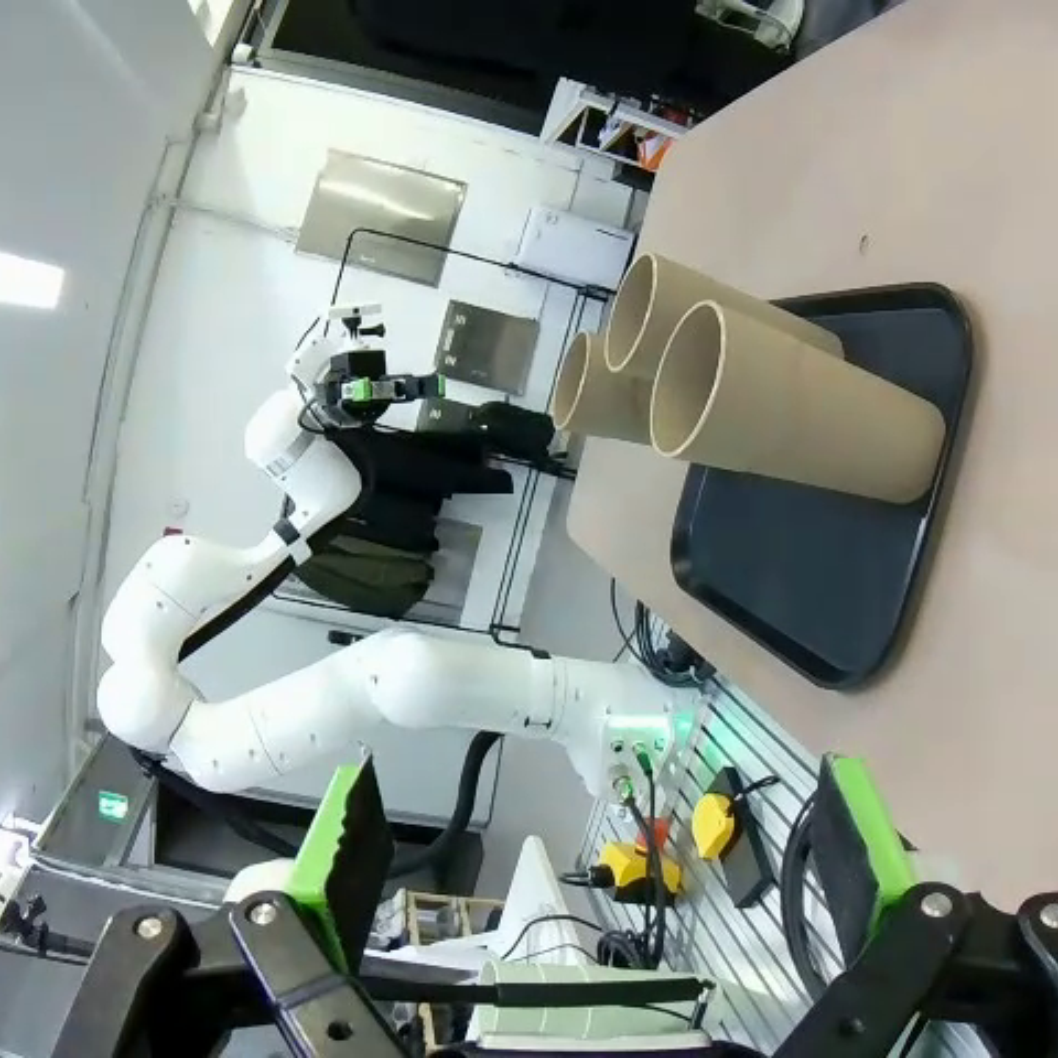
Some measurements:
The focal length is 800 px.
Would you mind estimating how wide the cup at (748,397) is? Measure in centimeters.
7.4 centimeters.

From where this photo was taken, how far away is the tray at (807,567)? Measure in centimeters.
55.4 centimeters.

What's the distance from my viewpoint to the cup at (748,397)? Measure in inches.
15.0 inches.

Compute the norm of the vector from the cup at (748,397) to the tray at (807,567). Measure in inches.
8.2 inches.

